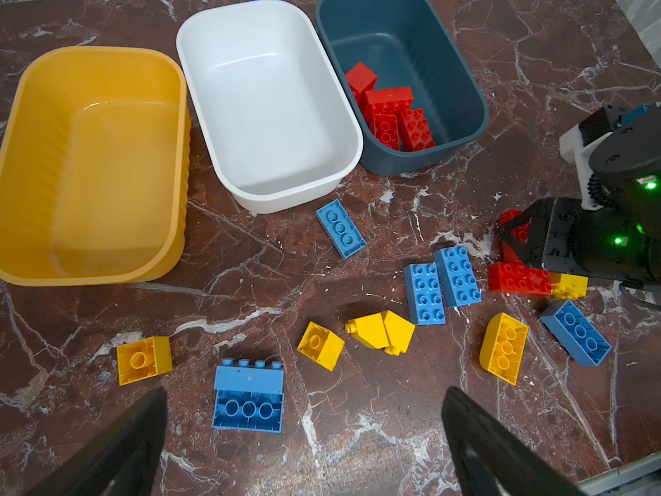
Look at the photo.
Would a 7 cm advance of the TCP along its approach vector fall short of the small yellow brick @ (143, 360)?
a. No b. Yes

b

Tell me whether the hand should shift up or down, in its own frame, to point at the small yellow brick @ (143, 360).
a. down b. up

a

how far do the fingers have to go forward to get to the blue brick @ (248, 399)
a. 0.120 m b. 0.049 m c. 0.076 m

a

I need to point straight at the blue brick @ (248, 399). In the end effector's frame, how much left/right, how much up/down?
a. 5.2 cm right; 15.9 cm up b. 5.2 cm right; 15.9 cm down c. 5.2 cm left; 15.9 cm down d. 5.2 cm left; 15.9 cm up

c

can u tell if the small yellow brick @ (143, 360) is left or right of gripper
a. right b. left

b

